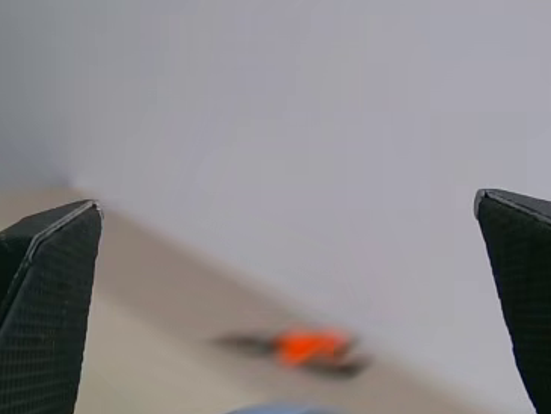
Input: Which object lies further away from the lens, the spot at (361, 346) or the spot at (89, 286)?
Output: The spot at (361, 346).
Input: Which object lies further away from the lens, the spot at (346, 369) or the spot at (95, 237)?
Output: The spot at (346, 369).
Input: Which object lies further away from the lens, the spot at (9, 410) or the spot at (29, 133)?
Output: The spot at (29, 133).
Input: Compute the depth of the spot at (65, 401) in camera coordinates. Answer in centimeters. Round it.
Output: 8 cm.
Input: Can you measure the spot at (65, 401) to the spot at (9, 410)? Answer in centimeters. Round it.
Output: 2 cm.
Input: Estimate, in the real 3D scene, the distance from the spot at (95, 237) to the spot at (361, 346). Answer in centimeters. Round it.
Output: 61 cm.
